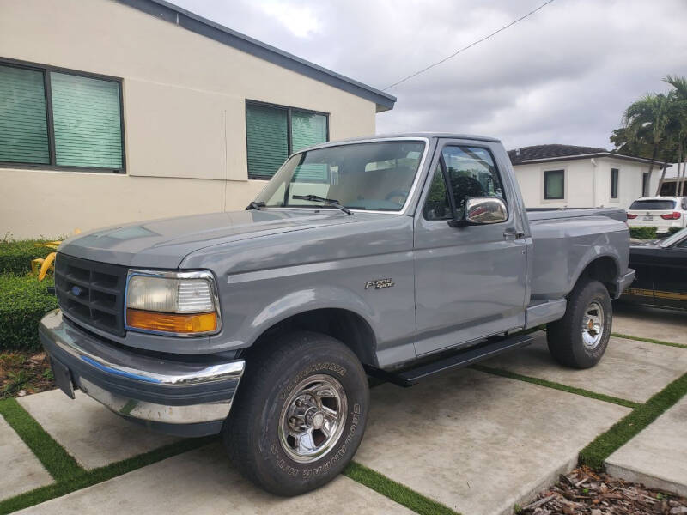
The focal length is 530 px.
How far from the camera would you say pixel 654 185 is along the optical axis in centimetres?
2916

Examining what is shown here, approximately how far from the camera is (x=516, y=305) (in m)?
4.05

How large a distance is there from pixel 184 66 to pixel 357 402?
7175 mm

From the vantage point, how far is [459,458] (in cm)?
324

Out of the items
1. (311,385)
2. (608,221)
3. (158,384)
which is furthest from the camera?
(608,221)

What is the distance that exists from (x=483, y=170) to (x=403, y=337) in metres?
1.61

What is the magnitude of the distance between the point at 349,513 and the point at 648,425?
227cm

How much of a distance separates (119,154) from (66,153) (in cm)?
74

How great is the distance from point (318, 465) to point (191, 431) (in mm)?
762

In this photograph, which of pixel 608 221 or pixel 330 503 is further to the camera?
pixel 608 221

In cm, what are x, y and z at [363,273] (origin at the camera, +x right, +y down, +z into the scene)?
(11, 9, 301)

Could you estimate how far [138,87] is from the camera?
793cm

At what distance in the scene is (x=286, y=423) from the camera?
9.17 ft

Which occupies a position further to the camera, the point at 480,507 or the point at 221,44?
the point at 221,44

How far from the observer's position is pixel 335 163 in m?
4.05

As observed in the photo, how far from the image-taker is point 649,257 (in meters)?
6.60

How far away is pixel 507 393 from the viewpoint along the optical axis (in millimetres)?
4348

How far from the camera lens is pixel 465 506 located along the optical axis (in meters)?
2.72

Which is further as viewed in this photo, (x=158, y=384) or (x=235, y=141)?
(x=235, y=141)

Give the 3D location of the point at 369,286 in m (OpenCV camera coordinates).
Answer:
(0.15, 0.16, 3.03)

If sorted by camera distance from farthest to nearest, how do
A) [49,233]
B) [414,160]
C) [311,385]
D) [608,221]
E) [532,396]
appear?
[49,233], [608,221], [532,396], [414,160], [311,385]

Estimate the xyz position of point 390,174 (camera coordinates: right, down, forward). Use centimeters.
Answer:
(32, -56, 361)

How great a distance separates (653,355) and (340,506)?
400 cm
